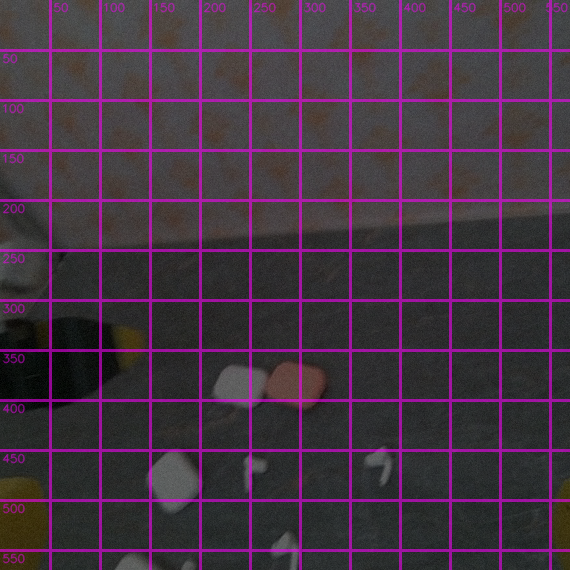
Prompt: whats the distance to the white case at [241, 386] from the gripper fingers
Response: 449 millimeters

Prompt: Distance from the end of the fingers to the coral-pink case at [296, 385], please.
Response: 421 millimeters

